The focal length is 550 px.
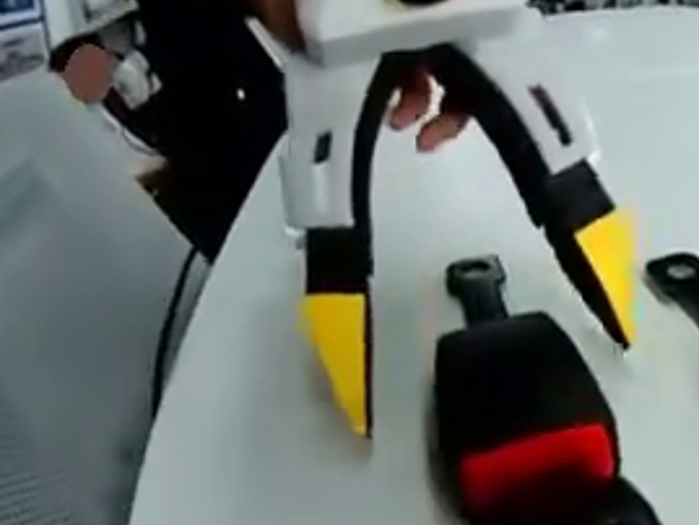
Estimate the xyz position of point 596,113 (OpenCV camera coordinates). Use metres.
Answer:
(0.222, -0.146, 0.466)

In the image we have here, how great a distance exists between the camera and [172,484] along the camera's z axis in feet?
0.682

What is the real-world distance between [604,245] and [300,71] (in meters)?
0.123

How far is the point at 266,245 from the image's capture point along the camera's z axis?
387 millimetres

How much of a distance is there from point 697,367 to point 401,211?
23.1 centimetres

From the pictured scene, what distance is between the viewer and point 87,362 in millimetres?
268

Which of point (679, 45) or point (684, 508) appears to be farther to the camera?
point (679, 45)

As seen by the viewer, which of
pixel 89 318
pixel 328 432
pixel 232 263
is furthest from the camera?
pixel 232 263

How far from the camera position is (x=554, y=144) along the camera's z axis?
0.581 ft

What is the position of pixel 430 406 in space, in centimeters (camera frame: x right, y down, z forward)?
(2.9, 5.4, 20.0)

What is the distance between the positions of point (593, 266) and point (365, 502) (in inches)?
4.42

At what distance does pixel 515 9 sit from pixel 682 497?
161 mm

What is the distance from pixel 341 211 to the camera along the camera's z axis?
0.184 meters

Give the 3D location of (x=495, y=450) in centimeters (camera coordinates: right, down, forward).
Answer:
(3.6, 4.9, 13.3)

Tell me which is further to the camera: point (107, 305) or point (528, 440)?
point (107, 305)

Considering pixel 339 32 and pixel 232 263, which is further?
pixel 232 263

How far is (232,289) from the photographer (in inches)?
13.48

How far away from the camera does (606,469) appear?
127 mm

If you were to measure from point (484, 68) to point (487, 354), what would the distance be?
9.8cm

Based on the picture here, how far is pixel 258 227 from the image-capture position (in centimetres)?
42.4

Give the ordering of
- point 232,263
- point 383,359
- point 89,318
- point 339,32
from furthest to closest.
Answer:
point 232,263, point 89,318, point 383,359, point 339,32

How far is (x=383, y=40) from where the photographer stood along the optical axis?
0.167 metres

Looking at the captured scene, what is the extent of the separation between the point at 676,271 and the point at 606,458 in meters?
0.129
